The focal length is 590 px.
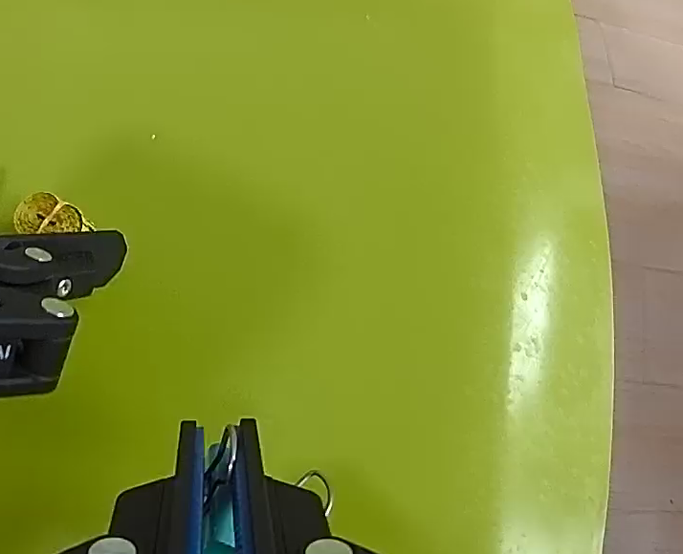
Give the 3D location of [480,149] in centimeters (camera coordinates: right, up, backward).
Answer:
(5.3, 4.6, -21.1)

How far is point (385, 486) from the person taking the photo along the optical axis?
6.50 inches

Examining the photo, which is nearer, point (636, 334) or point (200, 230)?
point (200, 230)

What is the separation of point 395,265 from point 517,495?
0.272 feet

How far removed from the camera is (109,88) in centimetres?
21.5

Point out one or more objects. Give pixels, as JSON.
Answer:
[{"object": "coil", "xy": [51, 218]}, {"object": "metal ring", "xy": [231, 442]}]

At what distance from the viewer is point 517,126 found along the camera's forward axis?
0.712ft

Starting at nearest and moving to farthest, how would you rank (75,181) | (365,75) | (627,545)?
(75,181) → (365,75) → (627,545)

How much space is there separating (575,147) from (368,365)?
124mm

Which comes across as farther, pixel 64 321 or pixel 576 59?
pixel 576 59

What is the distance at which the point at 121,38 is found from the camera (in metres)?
0.23

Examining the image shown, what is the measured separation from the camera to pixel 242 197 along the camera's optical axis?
198 millimetres

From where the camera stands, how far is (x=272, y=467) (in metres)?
0.17

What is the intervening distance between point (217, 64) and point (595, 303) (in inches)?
6.64

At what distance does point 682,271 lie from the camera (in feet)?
2.04

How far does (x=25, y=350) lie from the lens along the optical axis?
11.0cm

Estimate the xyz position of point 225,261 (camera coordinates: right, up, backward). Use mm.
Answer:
(-38, 5, -189)
